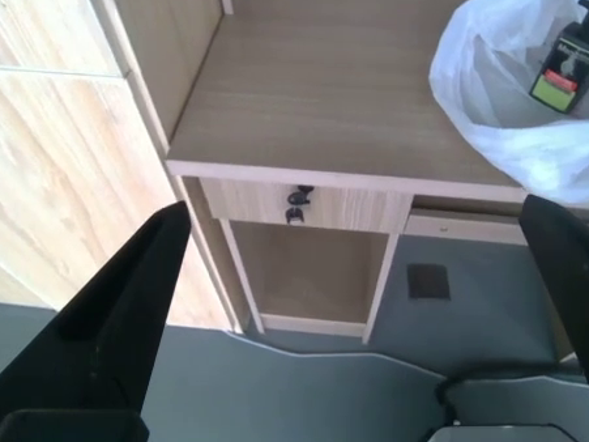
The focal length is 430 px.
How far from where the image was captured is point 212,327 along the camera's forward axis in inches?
42.16

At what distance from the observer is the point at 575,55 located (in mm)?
509

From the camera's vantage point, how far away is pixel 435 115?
56.7 centimetres

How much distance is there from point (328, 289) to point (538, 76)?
66.7 cm

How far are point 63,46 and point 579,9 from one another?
24.76 inches

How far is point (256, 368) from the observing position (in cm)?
109.4

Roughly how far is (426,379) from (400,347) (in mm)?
102

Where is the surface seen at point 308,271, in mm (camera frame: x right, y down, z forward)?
(39, 130, 1089)

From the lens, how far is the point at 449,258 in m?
1.246

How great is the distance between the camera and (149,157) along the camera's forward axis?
0.549m

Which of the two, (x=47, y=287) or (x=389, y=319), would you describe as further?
(x=389, y=319)

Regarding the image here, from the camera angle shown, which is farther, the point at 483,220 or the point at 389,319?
the point at 389,319

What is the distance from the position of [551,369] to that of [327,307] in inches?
23.83

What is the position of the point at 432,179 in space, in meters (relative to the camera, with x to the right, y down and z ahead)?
(0.165, -0.048, 0.502)

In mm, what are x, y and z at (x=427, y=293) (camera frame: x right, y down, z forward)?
(377, 206, 1183)

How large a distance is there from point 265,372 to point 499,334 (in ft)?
2.065

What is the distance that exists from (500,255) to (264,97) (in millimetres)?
972

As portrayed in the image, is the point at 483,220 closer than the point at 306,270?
Yes

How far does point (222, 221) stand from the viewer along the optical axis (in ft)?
2.266

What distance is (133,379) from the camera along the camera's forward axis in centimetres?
9.6

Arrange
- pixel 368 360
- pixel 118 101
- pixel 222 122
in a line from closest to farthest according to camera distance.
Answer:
pixel 118 101 → pixel 222 122 → pixel 368 360

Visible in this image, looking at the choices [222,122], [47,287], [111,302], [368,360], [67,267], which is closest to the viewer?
[111,302]

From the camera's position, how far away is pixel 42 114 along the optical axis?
51.0 centimetres
